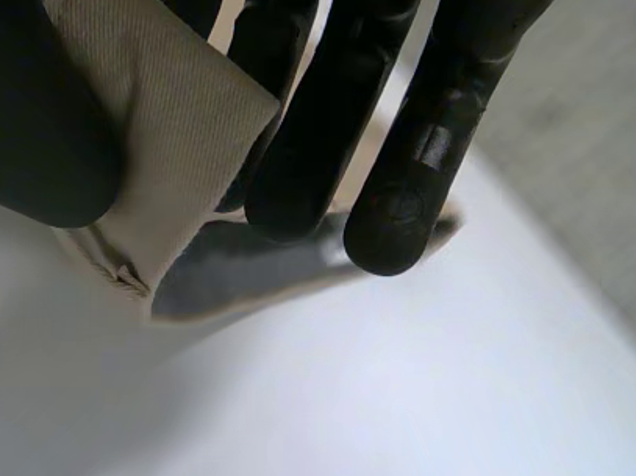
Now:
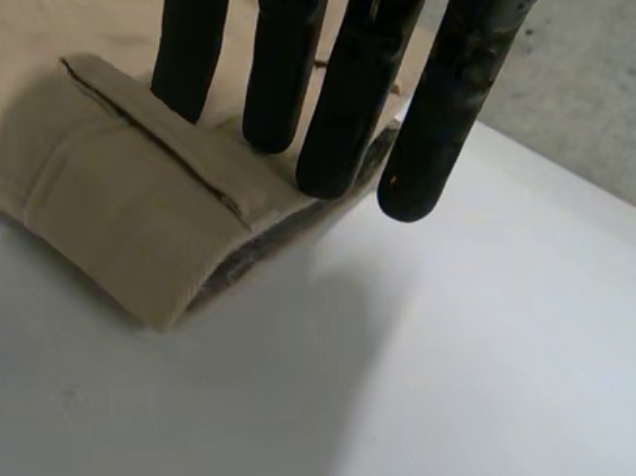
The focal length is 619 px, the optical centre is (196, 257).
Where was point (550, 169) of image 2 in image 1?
[524, 232]
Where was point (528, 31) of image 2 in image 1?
[552, 112]
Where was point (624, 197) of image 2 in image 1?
[575, 272]
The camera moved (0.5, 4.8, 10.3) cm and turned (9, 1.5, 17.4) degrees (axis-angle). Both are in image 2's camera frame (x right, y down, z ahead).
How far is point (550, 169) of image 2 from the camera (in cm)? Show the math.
Match in image 1: (524, 232)
Lens distortion: small
With the camera's turn undone = (524, 232) rotated by (-9, -1.5, -17.4) degrees = (494, 235)
Shift in y = 235 - 169 = 66 px
Pixels from centre = 235 - 257 = -22 px
Depth = (focal length * move down - pixels from centre * move ahead) / shift = (619 * 4.8 - (-22) * 10.3) / 66 = (2971.2 - (-226.6)) / 66 = 3197.8 / 66 = 48.5 cm
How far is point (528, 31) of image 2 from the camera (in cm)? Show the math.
Match in image 1: (552, 112)
Lens distortion: small
With the camera's turn undone = (552, 112) rotated by (-9, -1.5, -17.4) degrees = (477, 120)
Shift in y = 120 - 31 = 89 px
Pixels from centre = 120 - 257 = -137 px
Depth = (focal length * move down - pixels from centre * move ahead) / shift = (619 * 4.8 - (-137) * 10.3) / 89 = (2971.2 - (-1411.1)) / 89 = 4382.3 / 89 = 49.2 cm
